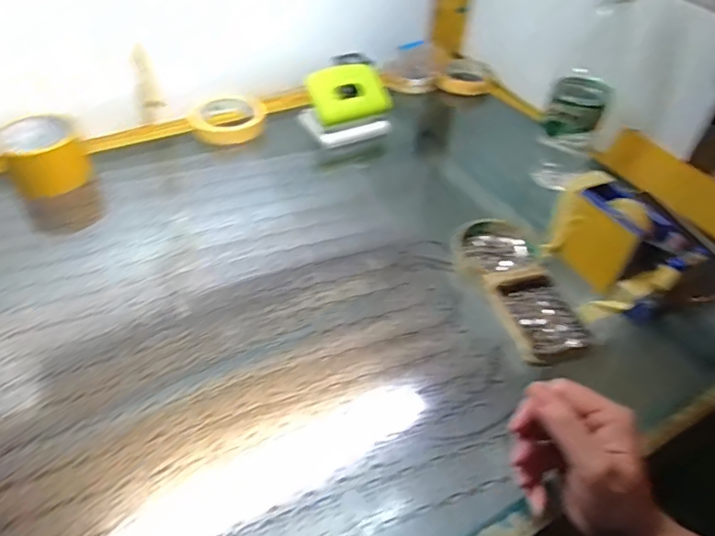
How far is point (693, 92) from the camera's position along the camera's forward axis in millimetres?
572

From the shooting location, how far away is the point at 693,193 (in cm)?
65.2

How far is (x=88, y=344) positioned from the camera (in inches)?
17.96

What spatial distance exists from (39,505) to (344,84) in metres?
0.54

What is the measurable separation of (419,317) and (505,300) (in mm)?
83

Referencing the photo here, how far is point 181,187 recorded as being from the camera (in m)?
0.64

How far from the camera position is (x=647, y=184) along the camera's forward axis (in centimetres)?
69.5

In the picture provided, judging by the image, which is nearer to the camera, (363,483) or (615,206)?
(363,483)

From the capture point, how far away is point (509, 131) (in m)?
0.88

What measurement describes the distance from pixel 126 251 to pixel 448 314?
0.33m

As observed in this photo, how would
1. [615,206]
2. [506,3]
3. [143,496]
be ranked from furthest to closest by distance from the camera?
[506,3], [615,206], [143,496]

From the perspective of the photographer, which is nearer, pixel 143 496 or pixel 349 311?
pixel 143 496

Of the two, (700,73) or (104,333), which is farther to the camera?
(700,73)

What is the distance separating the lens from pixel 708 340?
68.9 centimetres

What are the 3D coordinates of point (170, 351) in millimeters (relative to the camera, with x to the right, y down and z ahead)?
(-158, 71, 452)

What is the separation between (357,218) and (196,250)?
0.557 feet

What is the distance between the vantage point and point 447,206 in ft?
3.46

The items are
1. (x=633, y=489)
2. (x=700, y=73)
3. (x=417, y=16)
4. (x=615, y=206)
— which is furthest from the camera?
(x=417, y=16)

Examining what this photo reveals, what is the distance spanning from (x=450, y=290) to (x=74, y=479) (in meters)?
0.34

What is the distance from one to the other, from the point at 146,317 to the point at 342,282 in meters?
0.18

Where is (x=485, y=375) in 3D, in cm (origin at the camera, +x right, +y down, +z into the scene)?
(10.9, 9.2, 45.5)

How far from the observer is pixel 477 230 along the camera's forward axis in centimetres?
57.2

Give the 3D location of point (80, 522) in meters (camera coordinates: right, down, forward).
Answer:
(-0.182, 0.167, 0.351)
